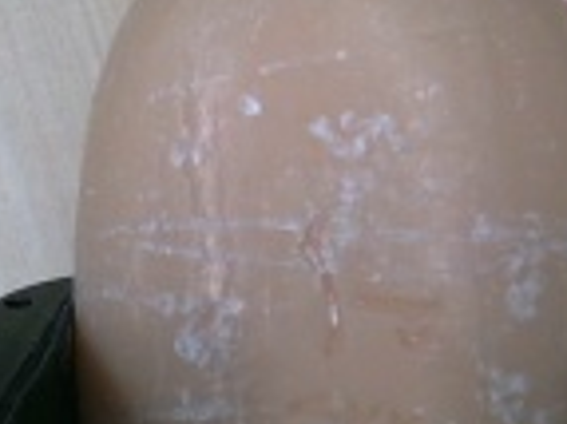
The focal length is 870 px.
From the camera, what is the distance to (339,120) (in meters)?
0.075

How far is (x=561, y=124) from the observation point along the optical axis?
81 millimetres

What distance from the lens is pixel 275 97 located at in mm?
76

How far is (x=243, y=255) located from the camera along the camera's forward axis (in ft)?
0.246

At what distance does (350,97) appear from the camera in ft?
0.248

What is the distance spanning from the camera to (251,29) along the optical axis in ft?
0.258

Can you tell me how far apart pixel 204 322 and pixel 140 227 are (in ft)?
0.035

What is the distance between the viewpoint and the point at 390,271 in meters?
0.074

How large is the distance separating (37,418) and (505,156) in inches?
1.86

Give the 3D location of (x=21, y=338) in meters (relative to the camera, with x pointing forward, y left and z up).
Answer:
(0.080, 0.025, -0.012)

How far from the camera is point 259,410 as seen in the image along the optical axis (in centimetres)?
7.5

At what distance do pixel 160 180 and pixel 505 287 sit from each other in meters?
0.032

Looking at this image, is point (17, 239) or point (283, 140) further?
point (17, 239)

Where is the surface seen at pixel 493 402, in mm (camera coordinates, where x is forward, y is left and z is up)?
(75, -18, -17)

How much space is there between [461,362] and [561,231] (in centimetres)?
1.5

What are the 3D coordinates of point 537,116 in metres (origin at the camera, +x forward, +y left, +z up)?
(0.079, -0.023, 0.008)

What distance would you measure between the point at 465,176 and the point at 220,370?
2.7cm

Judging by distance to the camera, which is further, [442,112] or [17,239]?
[17,239]

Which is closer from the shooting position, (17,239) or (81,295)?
(81,295)

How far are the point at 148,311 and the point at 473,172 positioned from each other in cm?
3.1

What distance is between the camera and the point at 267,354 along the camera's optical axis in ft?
0.245
